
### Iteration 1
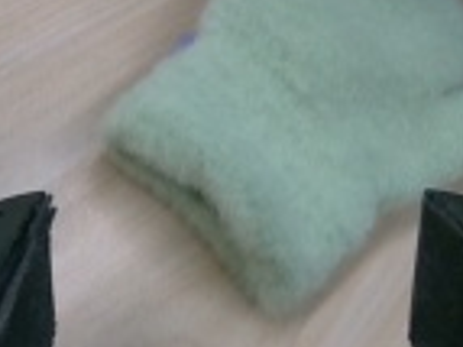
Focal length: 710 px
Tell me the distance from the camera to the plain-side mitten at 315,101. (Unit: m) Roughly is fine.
about 0.17 meters
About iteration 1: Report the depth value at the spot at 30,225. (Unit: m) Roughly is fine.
about 0.09 meters

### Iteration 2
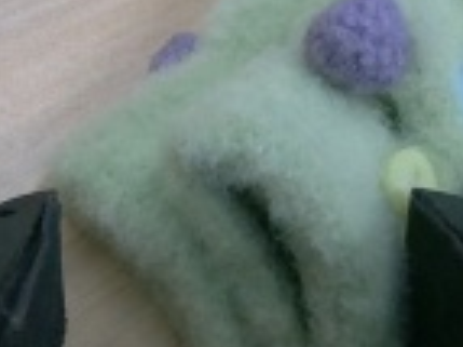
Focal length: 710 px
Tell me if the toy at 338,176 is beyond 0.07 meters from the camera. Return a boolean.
true
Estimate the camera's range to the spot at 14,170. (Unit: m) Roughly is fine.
about 0.12 meters

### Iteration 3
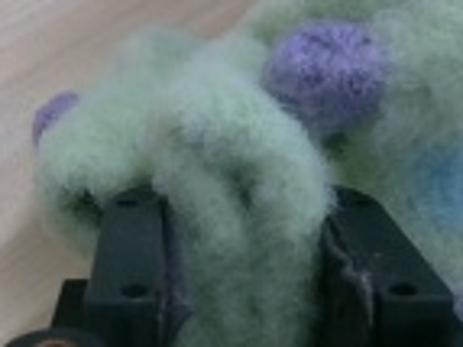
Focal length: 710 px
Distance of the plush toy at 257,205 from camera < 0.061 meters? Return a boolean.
false
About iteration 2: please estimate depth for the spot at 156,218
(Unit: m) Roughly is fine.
about 0.11 meters
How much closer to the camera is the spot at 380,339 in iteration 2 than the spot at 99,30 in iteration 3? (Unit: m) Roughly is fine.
0.11 meters
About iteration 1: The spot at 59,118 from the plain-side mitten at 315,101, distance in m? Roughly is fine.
about 0.06 meters
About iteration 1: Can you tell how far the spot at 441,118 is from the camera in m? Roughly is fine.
about 0.18 meters
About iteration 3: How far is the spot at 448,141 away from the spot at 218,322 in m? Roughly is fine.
about 0.04 meters
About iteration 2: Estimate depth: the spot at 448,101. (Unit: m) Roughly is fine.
about 0.11 meters
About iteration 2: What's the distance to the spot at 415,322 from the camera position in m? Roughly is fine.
about 0.09 meters
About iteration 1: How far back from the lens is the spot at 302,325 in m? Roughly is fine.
about 0.16 meters
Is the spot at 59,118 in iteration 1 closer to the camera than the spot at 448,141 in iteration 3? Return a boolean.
false
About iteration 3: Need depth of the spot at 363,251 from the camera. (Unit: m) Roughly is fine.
about 0.08 meters
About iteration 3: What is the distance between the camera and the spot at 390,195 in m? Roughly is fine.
about 0.10 meters
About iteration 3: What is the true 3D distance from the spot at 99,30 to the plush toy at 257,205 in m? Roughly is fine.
about 0.13 meters
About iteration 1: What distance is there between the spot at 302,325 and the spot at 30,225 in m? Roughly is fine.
about 0.08 meters
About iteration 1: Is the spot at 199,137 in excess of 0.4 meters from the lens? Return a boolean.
false
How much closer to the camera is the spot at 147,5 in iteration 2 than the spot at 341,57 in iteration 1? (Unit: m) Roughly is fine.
0.03 meters
